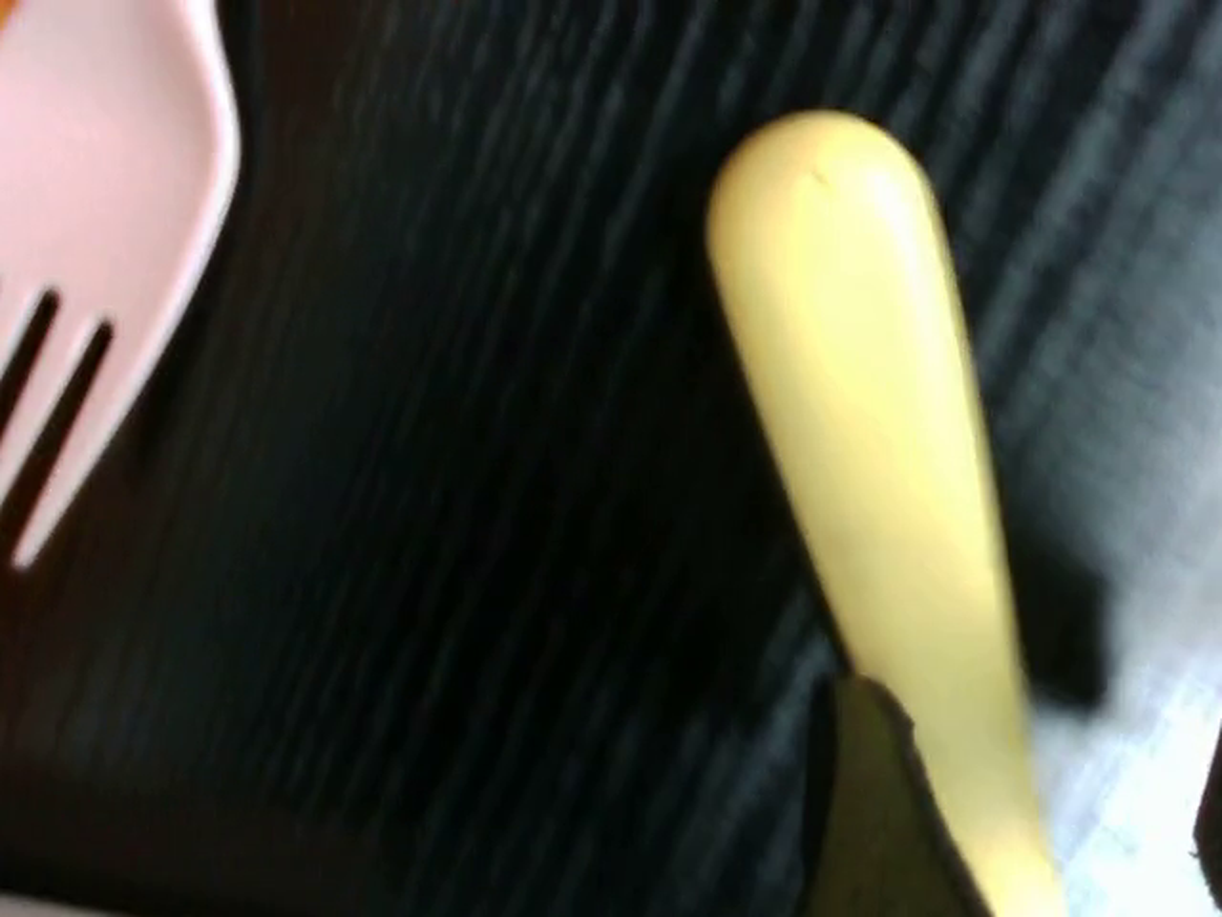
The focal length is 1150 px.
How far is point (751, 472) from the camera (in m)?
0.123
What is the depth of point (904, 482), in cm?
11.6
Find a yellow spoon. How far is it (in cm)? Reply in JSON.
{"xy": [833, 272], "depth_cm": 11.1}
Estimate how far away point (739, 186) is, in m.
0.112
